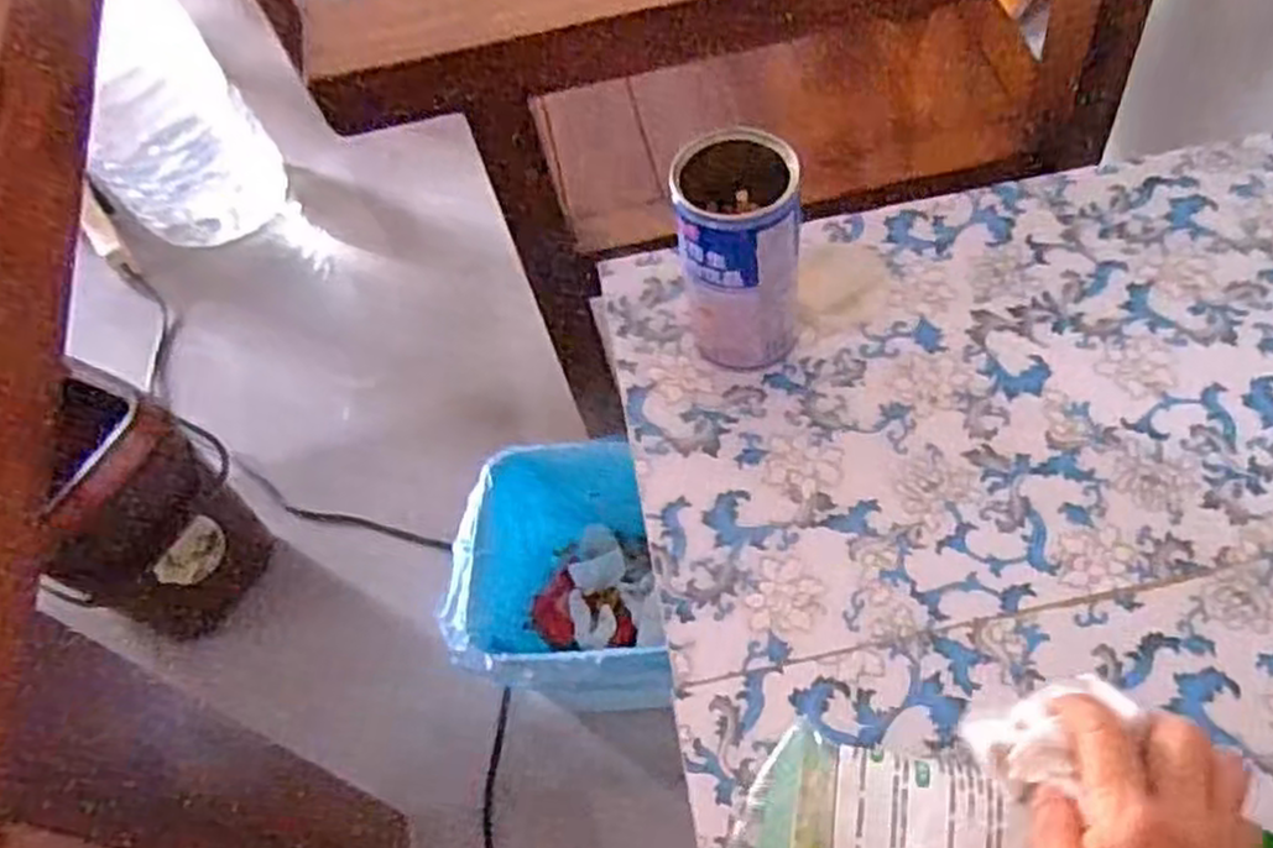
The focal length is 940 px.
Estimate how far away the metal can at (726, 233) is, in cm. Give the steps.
Edge pixels: (735, 129), (744, 370)
Physical size ≈ 13.1 cm
Size in pixels = sqrt((744 - 735)^2 + (370 - 129)^2) = 241 px
Distance = focal length * physical size / size in pixels = 940 * 13.1 / 241 = 51.1 cm
